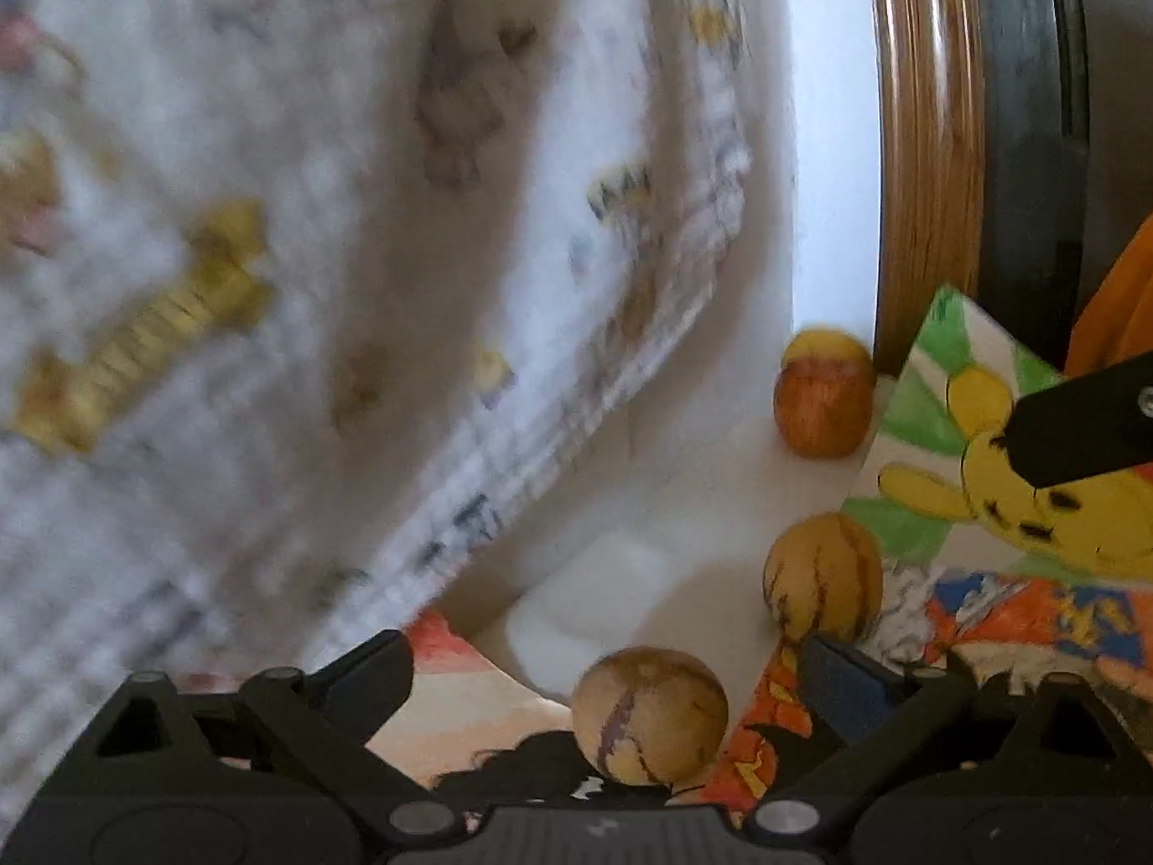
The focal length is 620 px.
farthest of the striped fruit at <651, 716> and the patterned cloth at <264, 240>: The striped fruit.
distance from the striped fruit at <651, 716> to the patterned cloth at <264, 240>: 16.4cm.
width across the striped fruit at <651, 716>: 5.1cm.
